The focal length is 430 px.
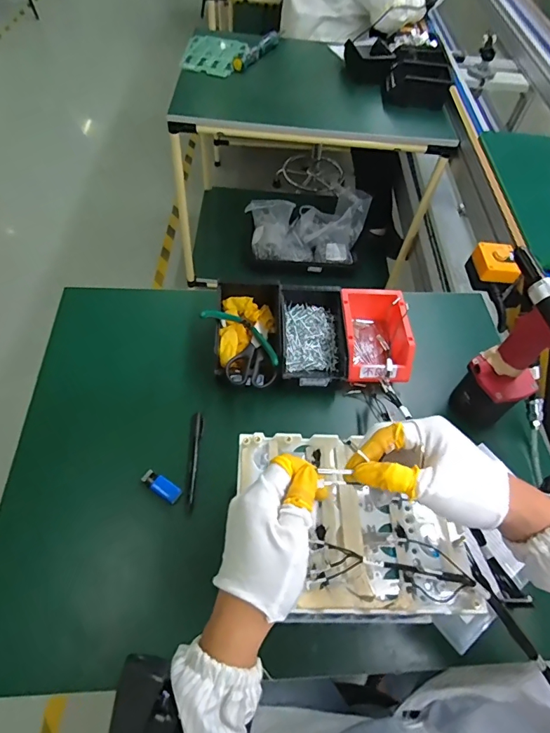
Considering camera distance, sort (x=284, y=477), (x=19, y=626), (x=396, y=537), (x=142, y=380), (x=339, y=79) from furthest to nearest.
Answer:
(x=339, y=79)
(x=142, y=380)
(x=19, y=626)
(x=396, y=537)
(x=284, y=477)

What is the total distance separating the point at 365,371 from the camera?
697 mm

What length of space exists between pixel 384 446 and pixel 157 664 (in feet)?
0.772

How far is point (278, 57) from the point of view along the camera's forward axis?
161.5 centimetres

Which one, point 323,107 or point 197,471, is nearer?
point 197,471

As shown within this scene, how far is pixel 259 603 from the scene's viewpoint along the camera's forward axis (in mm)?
302

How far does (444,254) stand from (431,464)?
55.27 inches

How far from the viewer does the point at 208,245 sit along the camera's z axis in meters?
1.862

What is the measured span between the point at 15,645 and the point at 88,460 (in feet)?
0.721

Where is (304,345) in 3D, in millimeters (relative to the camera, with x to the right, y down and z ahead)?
(49, -35, 727)

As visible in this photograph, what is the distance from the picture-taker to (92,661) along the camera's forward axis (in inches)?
19.61

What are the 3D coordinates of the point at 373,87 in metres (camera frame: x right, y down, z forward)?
(0.337, -0.955, 1.464)

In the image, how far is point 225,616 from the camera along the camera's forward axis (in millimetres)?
308

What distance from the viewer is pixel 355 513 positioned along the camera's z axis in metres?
0.447

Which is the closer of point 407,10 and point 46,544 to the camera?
point 46,544

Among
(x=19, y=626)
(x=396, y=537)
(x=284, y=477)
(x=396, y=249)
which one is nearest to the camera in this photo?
(x=284, y=477)

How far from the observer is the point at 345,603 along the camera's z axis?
15.66 inches

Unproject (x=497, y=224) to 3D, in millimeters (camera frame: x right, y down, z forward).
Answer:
(536, -343, 1035)

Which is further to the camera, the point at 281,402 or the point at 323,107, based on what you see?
the point at 323,107

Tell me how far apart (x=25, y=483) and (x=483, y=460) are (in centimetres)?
55.4

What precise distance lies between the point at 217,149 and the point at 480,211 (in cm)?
193.2

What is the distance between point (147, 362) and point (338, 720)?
519 millimetres

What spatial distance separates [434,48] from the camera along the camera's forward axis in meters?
1.504
